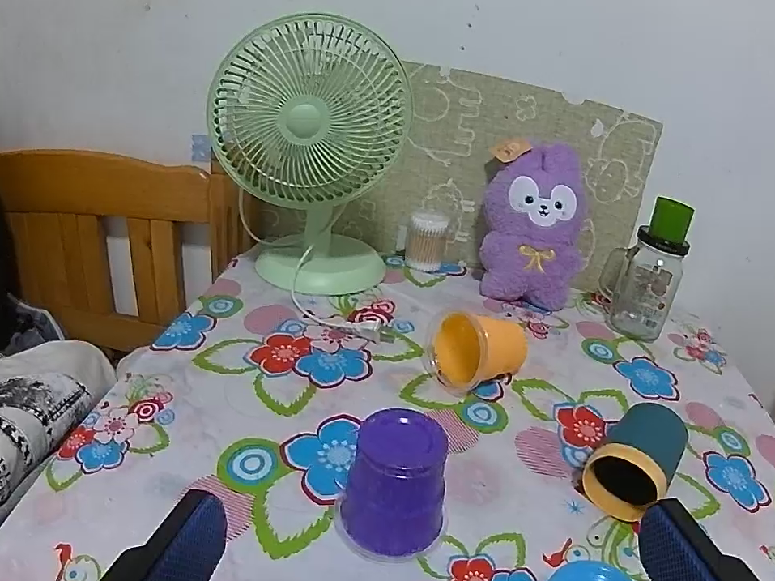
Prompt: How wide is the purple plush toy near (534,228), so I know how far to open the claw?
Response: approximately 12.9cm

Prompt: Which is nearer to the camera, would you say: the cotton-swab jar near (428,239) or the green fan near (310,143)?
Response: the green fan

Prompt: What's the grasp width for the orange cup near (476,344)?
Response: approximately 9.2cm

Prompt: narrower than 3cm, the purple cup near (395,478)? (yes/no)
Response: no

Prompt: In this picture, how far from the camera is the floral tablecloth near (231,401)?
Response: approximately 40.7cm

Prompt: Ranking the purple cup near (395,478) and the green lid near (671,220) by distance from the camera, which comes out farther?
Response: the green lid

